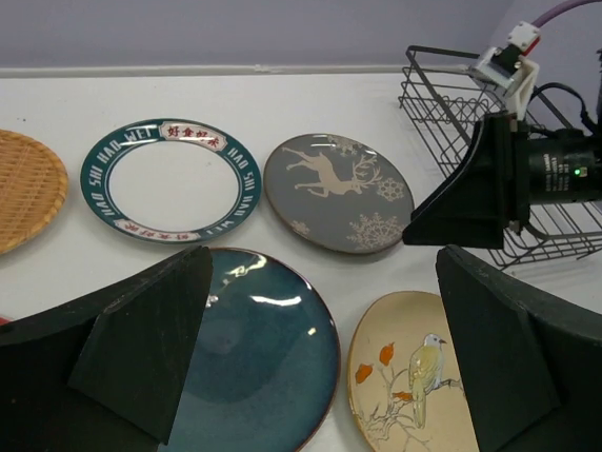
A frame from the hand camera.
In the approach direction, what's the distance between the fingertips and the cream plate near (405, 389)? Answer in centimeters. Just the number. 3.7
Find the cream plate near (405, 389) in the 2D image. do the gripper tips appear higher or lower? higher
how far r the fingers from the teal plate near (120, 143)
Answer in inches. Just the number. 17.7
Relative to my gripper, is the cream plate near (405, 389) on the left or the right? right
